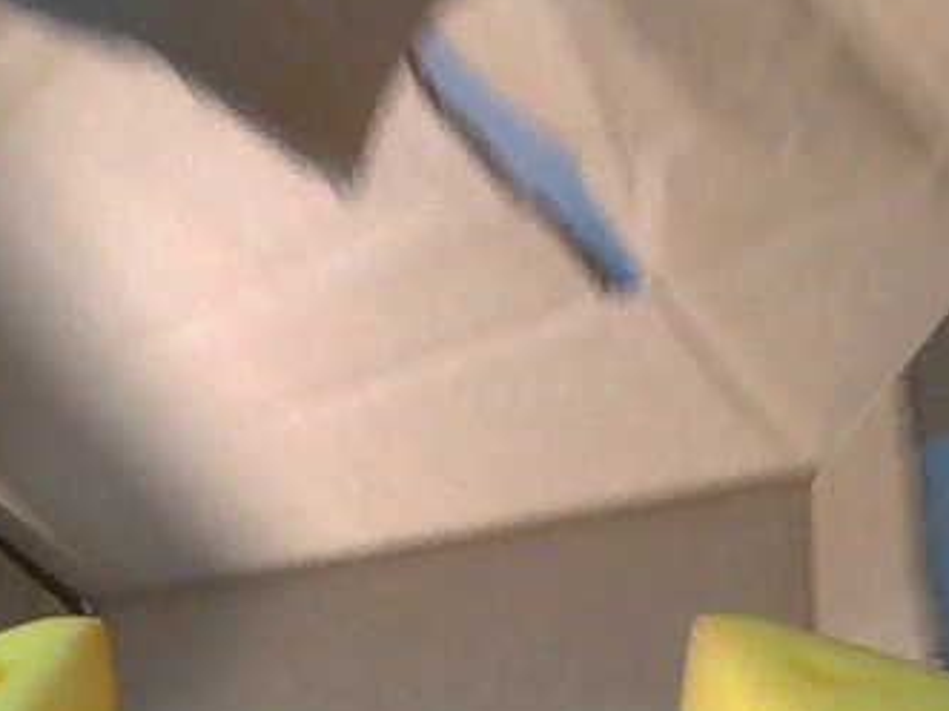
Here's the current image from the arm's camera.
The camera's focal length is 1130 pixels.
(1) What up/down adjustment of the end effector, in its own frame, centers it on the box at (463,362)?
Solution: Shift 3.5 cm down.
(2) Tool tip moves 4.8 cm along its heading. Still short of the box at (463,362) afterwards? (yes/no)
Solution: Yes
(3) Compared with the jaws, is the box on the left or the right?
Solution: I'm going with right.
